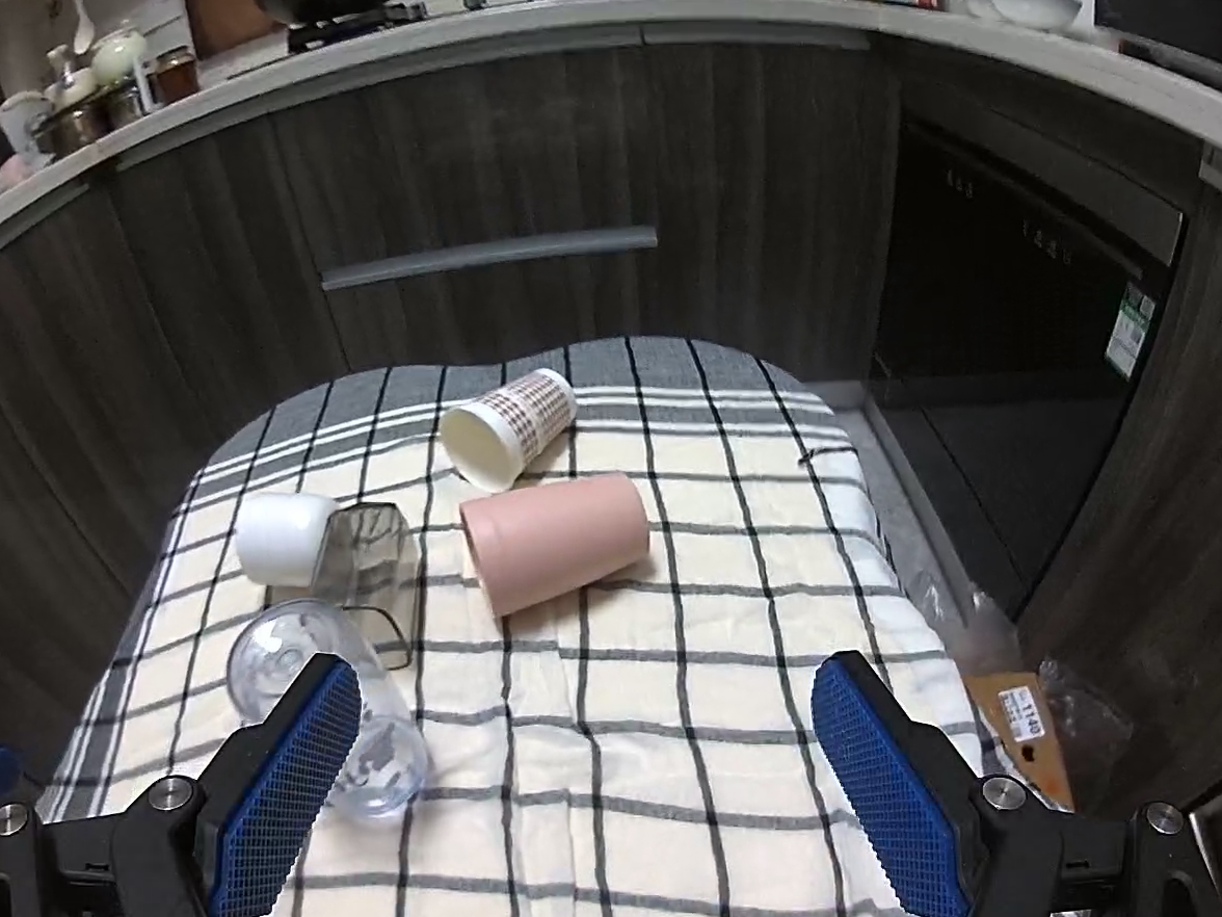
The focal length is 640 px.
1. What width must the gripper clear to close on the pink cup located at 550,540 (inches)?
approx. 2.6 inches
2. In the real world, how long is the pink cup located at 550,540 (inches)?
approx. 4.2 inches
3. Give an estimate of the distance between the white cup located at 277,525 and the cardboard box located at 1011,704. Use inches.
approx. 26.7 inches
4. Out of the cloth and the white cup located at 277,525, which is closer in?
the cloth
